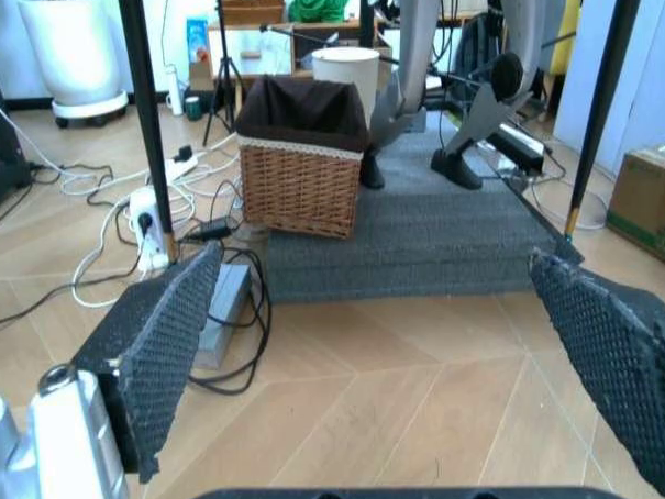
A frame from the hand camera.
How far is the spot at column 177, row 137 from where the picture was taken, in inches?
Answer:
76.4 inches
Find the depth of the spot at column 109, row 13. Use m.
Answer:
2.174 meters
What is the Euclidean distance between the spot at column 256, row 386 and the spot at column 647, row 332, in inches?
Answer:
29.7 inches
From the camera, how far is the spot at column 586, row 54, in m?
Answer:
1.613 meters
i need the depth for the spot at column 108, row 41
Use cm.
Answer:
203.7 centimeters
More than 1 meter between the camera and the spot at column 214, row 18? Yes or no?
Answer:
Yes
